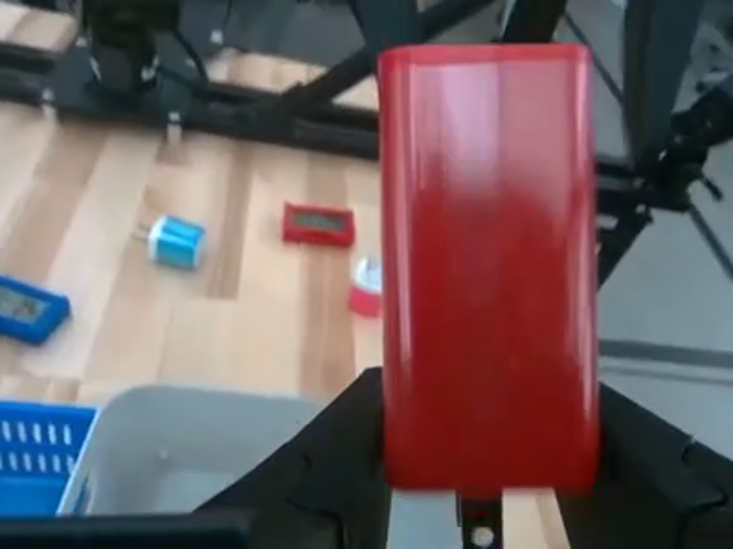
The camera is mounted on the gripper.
Which direction, right or left, would a camera pan that heads away from the red block at x=493, y=430? Return JSON.
Answer: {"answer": "left"}
Which way, left or right in the image, would the red clock at x=320, y=226 be shoved if the red block at x=493, y=430 were pushed straight into it? Return JSON.
Answer: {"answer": "left"}
Viewing this photo on a small screen that starts at the top and scrolls down, which of the red clock at x=320, y=226 or the red block at x=493, y=430 comes into view first? Return JSON.
Answer: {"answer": "the red clock"}
Calling sorted(objects, key=lambda o: o.y) on pixel coordinates with y pointing down, which is first, the red block at x=493, y=430 or the red clock at x=320, y=226? Return JSON.
Answer: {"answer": "the red clock"}
In a depth map coloured red for near and blue for far, would the red clock at x=320, y=226 be bluer than the red block at x=493, y=430? Return JSON.
Answer: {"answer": "yes"}
If you set aside whichever of the red block at x=493, y=430 and the red clock at x=320, y=226 is farther from the camera, is the red block at x=493, y=430 what remains? Return JSON.
Answer: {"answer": "yes"}
